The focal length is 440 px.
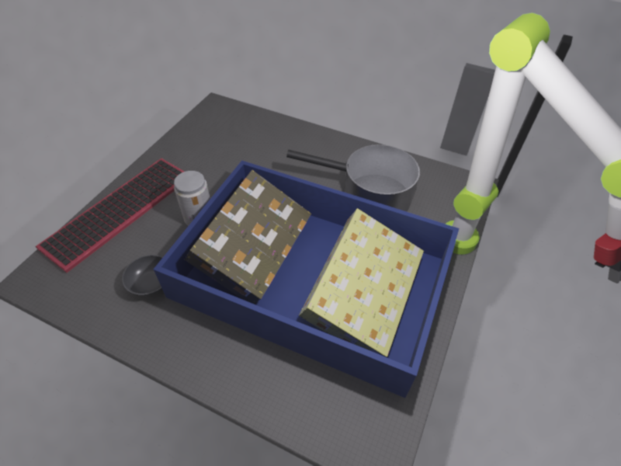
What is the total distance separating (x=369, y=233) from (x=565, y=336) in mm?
1339

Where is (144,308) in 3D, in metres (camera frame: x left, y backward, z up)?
(0.396, -1.058, -0.181)

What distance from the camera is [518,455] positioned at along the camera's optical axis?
160.1 cm

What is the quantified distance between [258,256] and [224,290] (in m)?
0.125

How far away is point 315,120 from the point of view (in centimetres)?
285.6

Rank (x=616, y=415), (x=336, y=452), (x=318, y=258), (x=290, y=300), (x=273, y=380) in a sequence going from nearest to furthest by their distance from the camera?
(x=336, y=452) → (x=273, y=380) → (x=290, y=300) → (x=318, y=258) → (x=616, y=415)

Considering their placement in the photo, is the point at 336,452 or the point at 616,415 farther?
the point at 616,415

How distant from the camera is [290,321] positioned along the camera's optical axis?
0.908m

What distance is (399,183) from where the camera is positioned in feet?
4.381

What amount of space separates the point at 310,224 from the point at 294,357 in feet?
1.283

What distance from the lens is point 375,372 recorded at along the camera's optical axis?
0.899 meters

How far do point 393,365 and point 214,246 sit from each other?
0.470m

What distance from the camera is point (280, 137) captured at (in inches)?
58.16

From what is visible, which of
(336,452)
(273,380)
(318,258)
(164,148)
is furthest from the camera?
(164,148)

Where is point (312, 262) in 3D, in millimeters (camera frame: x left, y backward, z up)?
(-5, -1148, -75)

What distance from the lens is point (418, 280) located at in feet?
3.656

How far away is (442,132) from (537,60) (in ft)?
6.860

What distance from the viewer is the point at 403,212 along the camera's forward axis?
3.621ft

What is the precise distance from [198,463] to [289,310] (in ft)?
2.916

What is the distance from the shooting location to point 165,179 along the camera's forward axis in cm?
131.9

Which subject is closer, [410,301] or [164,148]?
[410,301]

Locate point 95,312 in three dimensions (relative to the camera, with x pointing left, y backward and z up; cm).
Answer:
(51.0, -105.0, -18.9)

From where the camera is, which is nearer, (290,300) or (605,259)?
(605,259)
